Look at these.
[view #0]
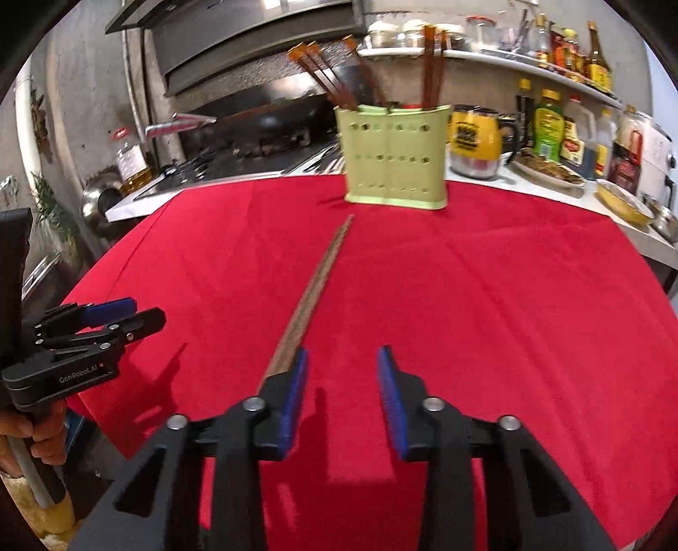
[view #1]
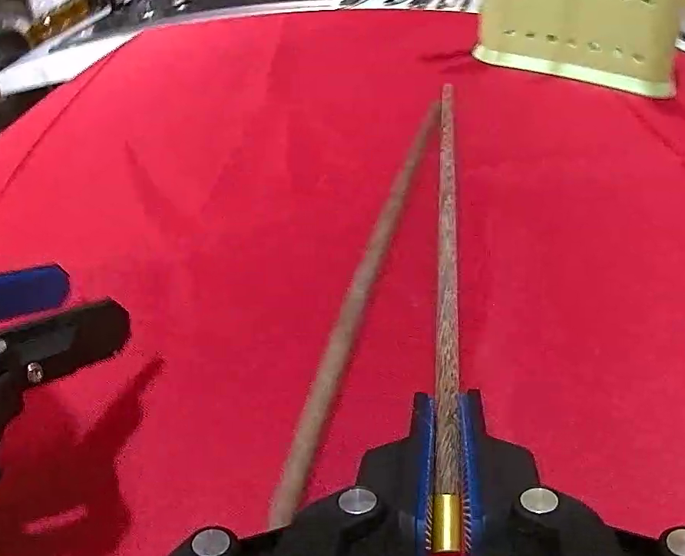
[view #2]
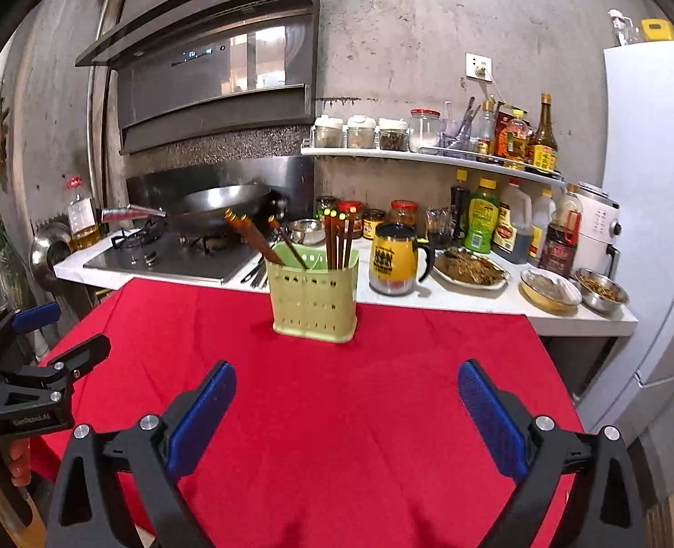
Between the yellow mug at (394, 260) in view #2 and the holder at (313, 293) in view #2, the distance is 19.9 centimetres.
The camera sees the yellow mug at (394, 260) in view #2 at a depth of 53.9 centimetres.
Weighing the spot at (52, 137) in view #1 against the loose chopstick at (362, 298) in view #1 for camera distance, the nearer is the loose chopstick at (362, 298) in view #1.
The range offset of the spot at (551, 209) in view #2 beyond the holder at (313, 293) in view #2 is 25.3 centimetres.
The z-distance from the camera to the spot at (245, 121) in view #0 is 50.0 centimetres.
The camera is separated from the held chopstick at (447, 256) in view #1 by 16.1 centimetres.
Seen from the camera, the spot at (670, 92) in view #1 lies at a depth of 23.5 centimetres.
